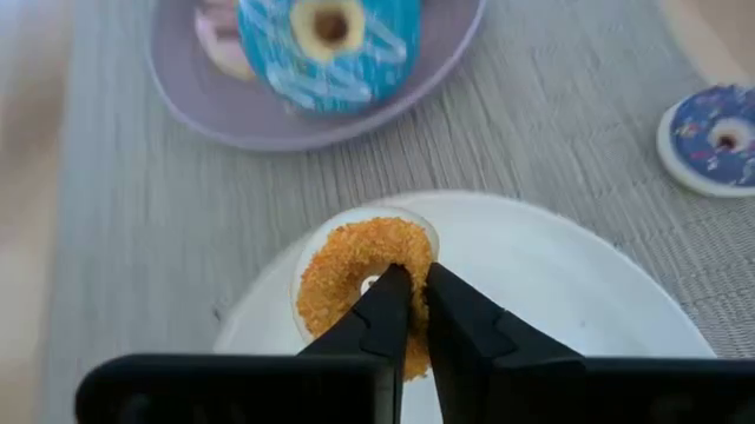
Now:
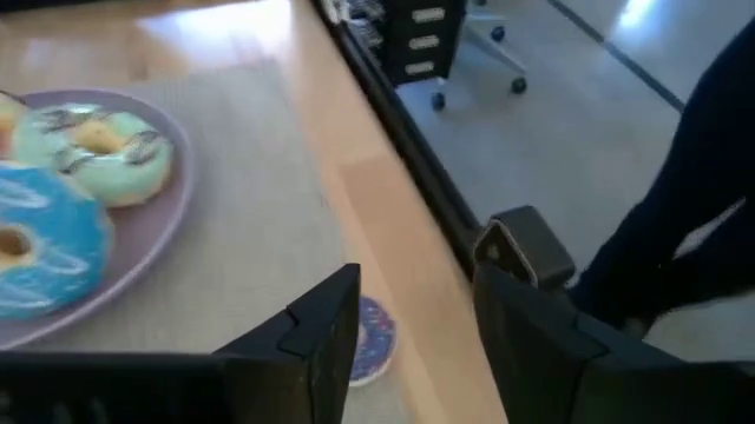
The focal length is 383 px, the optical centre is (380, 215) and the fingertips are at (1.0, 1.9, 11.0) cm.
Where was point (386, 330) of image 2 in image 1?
out of view
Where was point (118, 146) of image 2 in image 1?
out of view
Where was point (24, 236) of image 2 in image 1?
[349, 12]
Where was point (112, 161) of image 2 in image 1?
out of view
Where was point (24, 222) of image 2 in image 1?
out of view
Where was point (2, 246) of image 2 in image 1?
[322, 29]
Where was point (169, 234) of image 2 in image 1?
[477, 24]
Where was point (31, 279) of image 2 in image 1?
[355, 63]
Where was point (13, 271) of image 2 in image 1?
[338, 53]
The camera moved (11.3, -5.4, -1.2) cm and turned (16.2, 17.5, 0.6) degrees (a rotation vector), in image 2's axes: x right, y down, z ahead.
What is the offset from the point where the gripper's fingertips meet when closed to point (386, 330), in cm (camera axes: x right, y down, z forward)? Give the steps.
Match in image 1: out of view, so can't triangulate
Depth ≈ 22.1 cm
Right of the camera = (x − centre x) × depth ÷ focal length = (386 − 380) × 22.1 ÷ 383 = 0.3 cm
Down from the camera = (y − centre y) × depth ÷ focal length = (330 − 215) × 22.1 ÷ 383 = 6.6 cm
From the fingertips = (right, down, depth) − fingertips = (0.3, 6.6, 22.1) − (1.0, 1.9, 11.0) = (-0.7, 4.7, 11.1) cm
Between the fingers? no
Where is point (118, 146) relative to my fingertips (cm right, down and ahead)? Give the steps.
Match in image 1: out of view, so can't triangulate
Depth ≈ 25.1 cm
Right of the camera ≈ -17.4 cm
Down from the camera ≈ -4.6 cm
From the fingertips = (right, down, depth) − fingertips = (-17.4, -4.6, 25.1) − (1.0, 1.9, 11.0) = (-18.4, -6.5, 14.1) cm
Between the fingers? no
